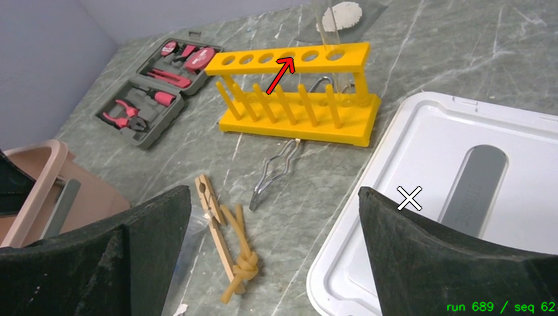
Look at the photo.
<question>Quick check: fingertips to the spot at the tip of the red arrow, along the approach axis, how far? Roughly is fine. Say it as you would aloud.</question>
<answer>Twenty-five centimetres.</answer>
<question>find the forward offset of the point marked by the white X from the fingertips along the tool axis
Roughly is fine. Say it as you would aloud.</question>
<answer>Eight centimetres.</answer>
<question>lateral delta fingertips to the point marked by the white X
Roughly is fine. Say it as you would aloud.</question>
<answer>Right by fourteen centimetres.</answer>
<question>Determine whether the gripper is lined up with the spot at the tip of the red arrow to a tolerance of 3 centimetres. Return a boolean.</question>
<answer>False</answer>
